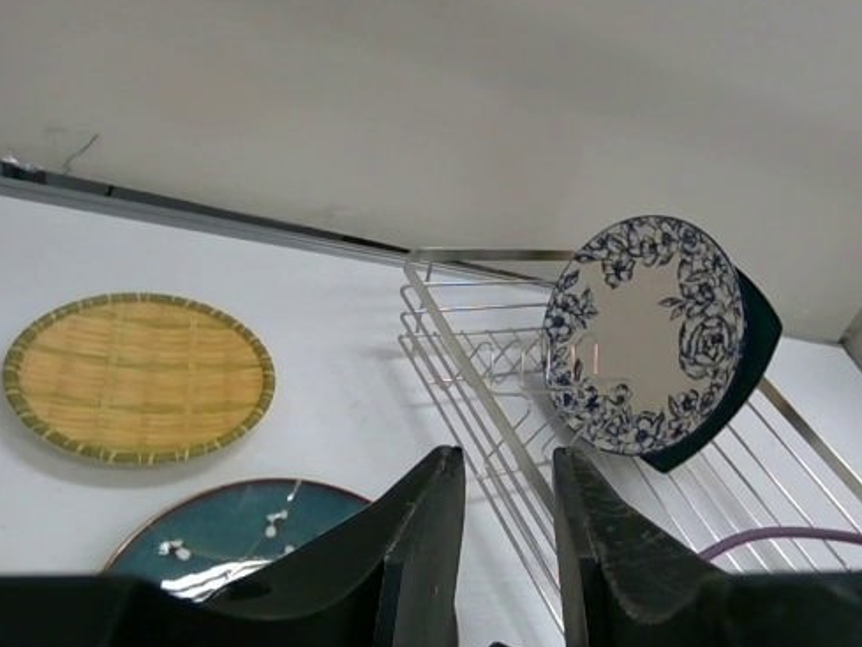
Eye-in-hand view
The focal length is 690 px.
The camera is 43.7 centimeters above the table.
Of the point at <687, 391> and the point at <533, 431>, the point at <533, 431> is lower.
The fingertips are 33.2 centimeters off the table.
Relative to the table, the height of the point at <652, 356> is 11.2 centimeters.
